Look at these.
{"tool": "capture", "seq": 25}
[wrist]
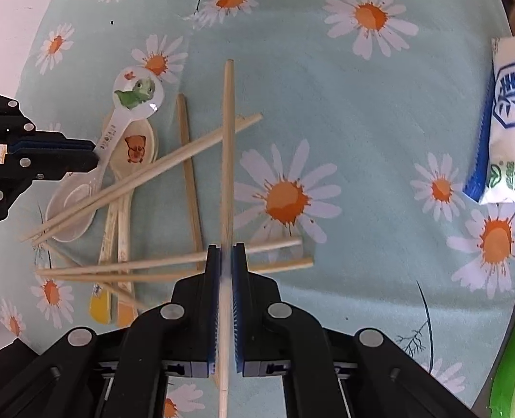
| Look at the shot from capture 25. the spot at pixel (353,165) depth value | 15.6 centimeters. |
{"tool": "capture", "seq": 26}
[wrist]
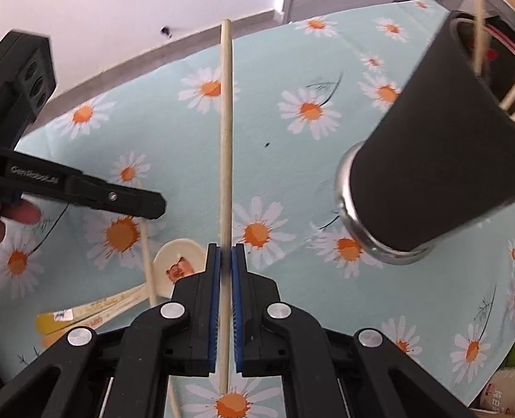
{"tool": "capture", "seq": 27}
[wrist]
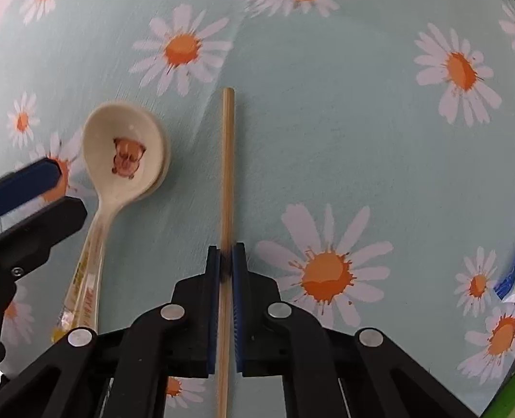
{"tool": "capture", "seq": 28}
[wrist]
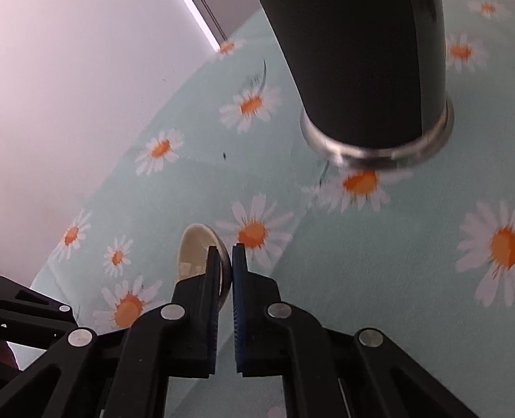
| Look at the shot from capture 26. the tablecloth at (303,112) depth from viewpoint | 27.2 centimeters. |
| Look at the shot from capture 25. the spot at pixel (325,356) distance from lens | 6.5 centimeters. |
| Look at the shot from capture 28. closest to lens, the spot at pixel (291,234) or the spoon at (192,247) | The spoon at (192,247). |
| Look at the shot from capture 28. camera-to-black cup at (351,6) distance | 9.9 centimeters. |
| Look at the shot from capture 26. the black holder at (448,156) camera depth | 12.6 centimeters. |
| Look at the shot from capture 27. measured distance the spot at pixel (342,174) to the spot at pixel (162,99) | 9.5 centimeters. |
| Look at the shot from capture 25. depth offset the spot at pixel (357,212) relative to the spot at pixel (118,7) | -4.3 centimeters. |
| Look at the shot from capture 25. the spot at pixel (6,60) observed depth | 87.1 centimeters. |
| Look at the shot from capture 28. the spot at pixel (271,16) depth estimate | 13.4 centimeters. |
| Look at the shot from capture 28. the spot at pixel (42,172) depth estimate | 107.4 centimeters. |
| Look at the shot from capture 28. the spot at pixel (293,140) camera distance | 21.7 centimeters. |
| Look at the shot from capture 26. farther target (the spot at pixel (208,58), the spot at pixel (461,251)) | The spot at pixel (208,58). |
